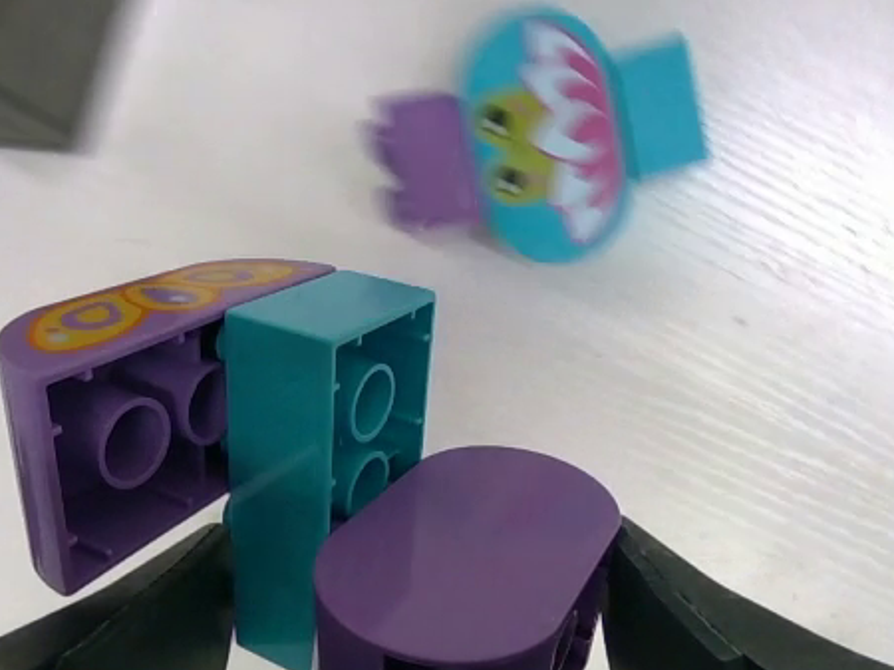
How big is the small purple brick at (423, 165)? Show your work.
Real span ~ 3.2 cm
Edge pixels: (408, 94), (438, 228)
Apparent span = sqrt((438 - 408)**2 + (228 - 94)**2) = 137 px
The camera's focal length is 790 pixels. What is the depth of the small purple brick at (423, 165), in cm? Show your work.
Depth = focal length * real span / apparent span = 790 * 3.2 / 137 = 18.5 cm
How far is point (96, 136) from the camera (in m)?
0.269
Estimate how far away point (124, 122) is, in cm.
26.5
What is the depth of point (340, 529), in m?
0.123
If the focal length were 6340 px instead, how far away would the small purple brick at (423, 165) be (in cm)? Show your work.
Depth = focal length * real span / apparent span = 6340 * 3.2 / 137 = 148.1 cm
